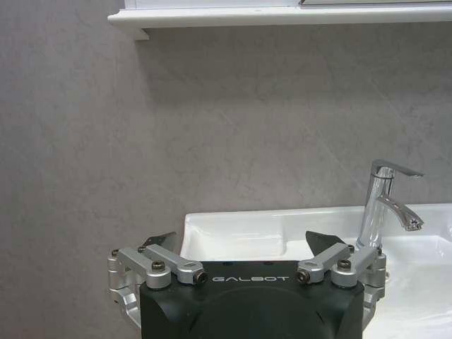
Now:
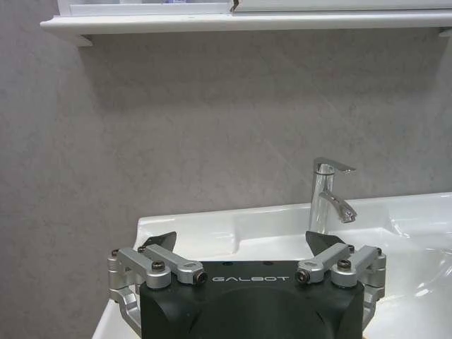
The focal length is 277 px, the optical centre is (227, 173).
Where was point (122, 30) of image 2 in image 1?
[186, 24]
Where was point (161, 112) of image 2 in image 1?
[213, 108]
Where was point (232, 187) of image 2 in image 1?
[281, 187]
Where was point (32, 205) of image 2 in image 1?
[82, 197]
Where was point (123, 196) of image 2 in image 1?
[170, 192]
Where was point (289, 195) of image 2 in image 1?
[339, 198]
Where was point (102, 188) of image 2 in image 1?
[151, 182]
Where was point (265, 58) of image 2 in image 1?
[324, 54]
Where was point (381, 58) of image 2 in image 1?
[450, 54]
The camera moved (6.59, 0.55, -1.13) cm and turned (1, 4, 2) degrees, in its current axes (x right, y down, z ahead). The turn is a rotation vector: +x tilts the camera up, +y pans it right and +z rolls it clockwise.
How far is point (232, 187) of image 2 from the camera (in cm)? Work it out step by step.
Match in image 1: (281, 187)
Lens distortion: small
Corrected for the turn = (281, 187) rotated by (-1, -4, -2) degrees = (262, 190)
Disparity in x = 262 − 232 = 30 px
Pixels from centre = 262 − 227 = 35 px
Depth = (focal length × move right − pixels from centre × move ahead) ÷ disparity = (277 × 6.59 − 35 × (-1.13)) ÷ 30 = (1825.43 − (-39.55)) ÷ 30 = 1864.98 ÷ 30 = 62.2 cm
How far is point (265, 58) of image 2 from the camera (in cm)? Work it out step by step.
Match in image 1: (324, 54)
Lens distortion: small
Corrected for the turn = (324, 54) rotated by (-1, -4, -2) degrees = (298, 59)
Disparity in x = 298 − 265 = 33 px
Pixels from centre = 298 − 227 = 71 px
Depth = (focal length × move right − pixels from centre × move ahead) ÷ disparity = (277 × 6.59 − 71 × (-1.13)) ÷ 33 = (1825.43 − (-80.23)) ÷ 33 = 1905.66 ÷ 33 = 57.7 cm
